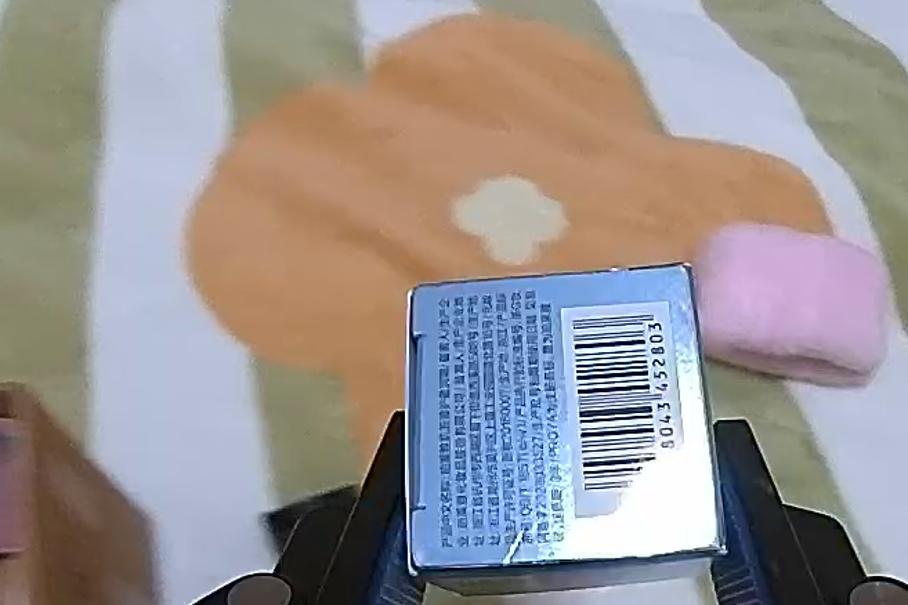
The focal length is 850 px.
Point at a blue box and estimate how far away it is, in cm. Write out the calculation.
Location: (559, 401)
Edge pixels: (407, 443), (708, 419)
Size in pixels = sqrt((708 - 407)^2 + (443 - 419)^2) = 302 px
True size: about 3.6 cm
Distance from the camera = focal length * true size / size in pixels = 850 * 3.6 / 302 = 10.1 cm
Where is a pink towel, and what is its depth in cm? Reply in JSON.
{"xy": [796, 307], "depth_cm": 31.4}
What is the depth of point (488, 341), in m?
0.10
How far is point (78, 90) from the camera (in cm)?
38.6
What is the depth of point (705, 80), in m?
0.43
